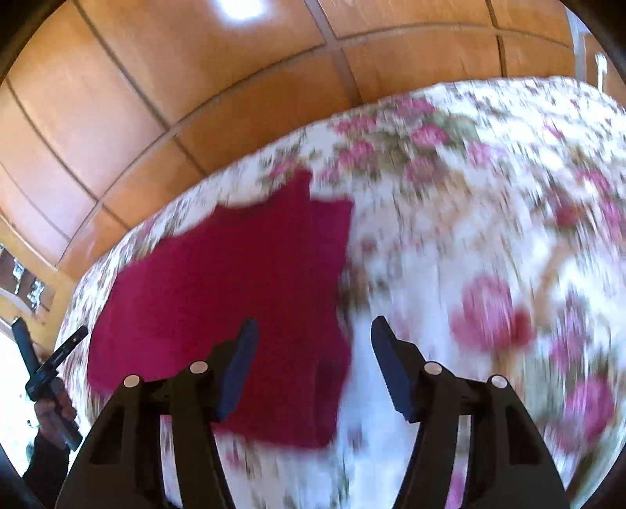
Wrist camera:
Operator: the depth at point (380, 355)?
Robot: 9.5 cm.
Operator: Measure how far the bedspread near (470, 196) and point (314, 218) are from each other.
Robot: 15.6 cm.
Operator: From the viewpoint of this shot, is the bedspread near (470, 196) under 30 cm away?
Robot: Yes.
Operator: What's the 3D distance point (189, 74) to point (380, 355)?
Robot: 54.0 cm.
Operator: Find the distance between point (160, 254) and the camera.
Robot: 31.7 cm.
